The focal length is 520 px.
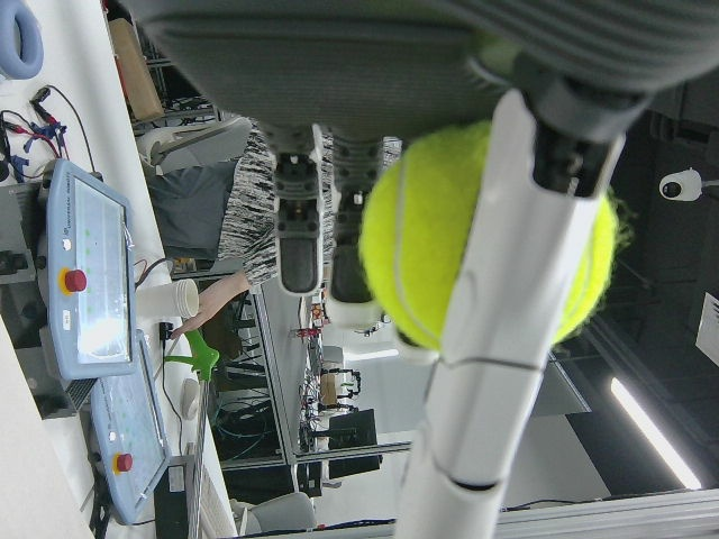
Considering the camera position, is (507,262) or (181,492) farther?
(181,492)

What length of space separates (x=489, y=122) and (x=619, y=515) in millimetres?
731

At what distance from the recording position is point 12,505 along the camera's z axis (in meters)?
0.550

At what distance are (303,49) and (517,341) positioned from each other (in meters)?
0.056

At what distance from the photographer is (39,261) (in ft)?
2.173

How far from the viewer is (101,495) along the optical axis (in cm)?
86.1

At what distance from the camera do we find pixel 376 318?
0.176m

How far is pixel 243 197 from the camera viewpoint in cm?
137.0

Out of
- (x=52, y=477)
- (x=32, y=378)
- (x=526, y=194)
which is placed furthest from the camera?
(x=32, y=378)

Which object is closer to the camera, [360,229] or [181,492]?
[360,229]

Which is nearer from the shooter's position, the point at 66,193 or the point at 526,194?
the point at 526,194

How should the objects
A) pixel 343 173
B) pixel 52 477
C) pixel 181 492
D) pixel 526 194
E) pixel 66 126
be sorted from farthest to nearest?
pixel 181 492 → pixel 66 126 → pixel 52 477 → pixel 343 173 → pixel 526 194

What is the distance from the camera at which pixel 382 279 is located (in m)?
0.108

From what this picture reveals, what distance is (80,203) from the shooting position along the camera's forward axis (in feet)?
2.425

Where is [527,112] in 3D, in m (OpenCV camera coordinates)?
(0.023, -0.022, 0.073)

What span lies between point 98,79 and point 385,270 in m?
1.096

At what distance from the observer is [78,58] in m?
0.934

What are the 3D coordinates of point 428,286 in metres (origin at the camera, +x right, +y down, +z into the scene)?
(0.013, 0.004, 0.102)

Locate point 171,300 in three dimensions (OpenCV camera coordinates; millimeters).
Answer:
(-381, 66, 1041)

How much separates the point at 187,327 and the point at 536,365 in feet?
4.031

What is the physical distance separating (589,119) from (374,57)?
33 mm

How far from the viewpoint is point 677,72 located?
0.205 feet

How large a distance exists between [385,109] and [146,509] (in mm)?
1153
